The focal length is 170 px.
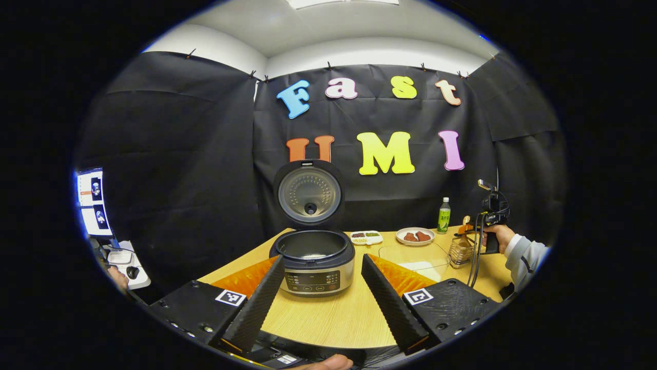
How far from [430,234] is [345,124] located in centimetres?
84.2

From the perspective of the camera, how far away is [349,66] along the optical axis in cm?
90.7

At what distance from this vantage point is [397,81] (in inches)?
32.81

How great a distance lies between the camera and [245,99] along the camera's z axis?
922mm

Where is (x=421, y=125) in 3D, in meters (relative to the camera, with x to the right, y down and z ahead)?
(0.587, -0.428, 0.823)

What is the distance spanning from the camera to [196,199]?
0.672 metres

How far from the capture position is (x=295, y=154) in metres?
0.996

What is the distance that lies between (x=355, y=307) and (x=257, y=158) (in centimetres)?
107.2

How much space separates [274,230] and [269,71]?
5.037 feet

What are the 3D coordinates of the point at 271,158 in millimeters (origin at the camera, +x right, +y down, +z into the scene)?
(-364, -215, 1028)

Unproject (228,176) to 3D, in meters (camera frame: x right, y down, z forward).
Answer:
(-0.591, -0.073, 0.860)

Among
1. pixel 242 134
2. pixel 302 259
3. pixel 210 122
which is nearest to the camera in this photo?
pixel 302 259

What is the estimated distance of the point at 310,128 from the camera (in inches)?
38.87

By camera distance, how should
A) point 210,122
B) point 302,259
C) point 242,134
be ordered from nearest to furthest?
point 302,259
point 210,122
point 242,134

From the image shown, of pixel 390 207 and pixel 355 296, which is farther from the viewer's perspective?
pixel 390 207

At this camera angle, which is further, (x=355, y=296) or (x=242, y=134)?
(x=242, y=134)

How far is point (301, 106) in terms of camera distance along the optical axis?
3.276 ft

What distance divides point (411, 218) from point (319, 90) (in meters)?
1.138

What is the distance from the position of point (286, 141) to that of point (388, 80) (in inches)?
34.21

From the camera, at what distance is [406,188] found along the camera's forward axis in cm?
86.3

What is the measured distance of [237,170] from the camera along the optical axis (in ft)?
3.018

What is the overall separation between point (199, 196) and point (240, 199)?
0.280m

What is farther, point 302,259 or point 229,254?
point 229,254
